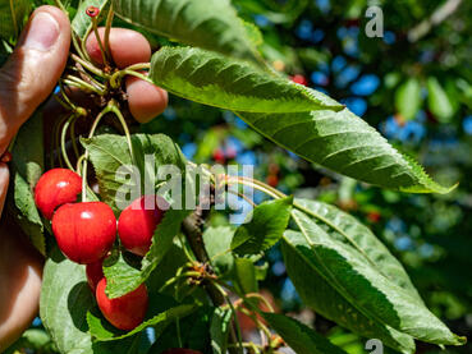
- pixel column 298, row 239 vs the green leaf seen at column 344, row 147 nearer camera: the green leaf seen at column 344, row 147
- the red cherry seen at column 85, row 230 vs pixel column 228, row 30 nearer camera: pixel column 228, row 30
- range the green leaf seen at column 344, row 147 to the cherry stem seen at column 86, row 151: 0.094 m
- the cherry stem seen at column 86, row 151 distance from viewpoint: 0.262 m
